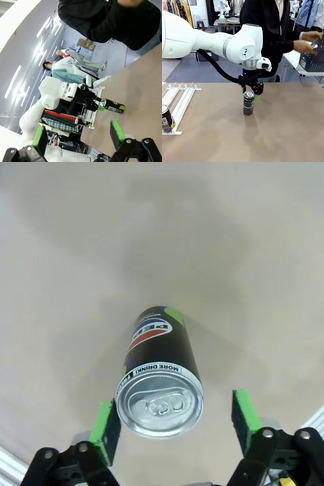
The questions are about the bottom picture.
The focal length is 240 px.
> I'm trying to tell which is farther from the camera, the table at [49, 263] or the can at [160, 384].
a: the table
b: the can
a: the table
> Say how far the table at [49, 263] is from the can at [160, 384].
a: 143 millimetres
b: 203 millimetres
c: 101 millimetres
b: 203 millimetres
> What's the distance from my viewpoint to point [158, 196]?
a: 227 millimetres
b: 136 millimetres
a: 227 millimetres
> Is the camera closer to point [37, 191] than to point [285, 368]?
a: Yes
b: No
a: Yes
> 220 millimetres: is point [133, 473] farther than that from the camera?
a: No
b: Yes
b: Yes
> In this picture, how far from the camera is point [59, 319]?
a: 181 millimetres
b: 589 millimetres
c: 397 millimetres
d: 268 millimetres
d: 268 millimetres
> What depth does the camera see point [190, 327] at?
a: 273 millimetres
b: 762 millimetres
c: 1274 millimetres
d: 456 millimetres
a: 273 millimetres
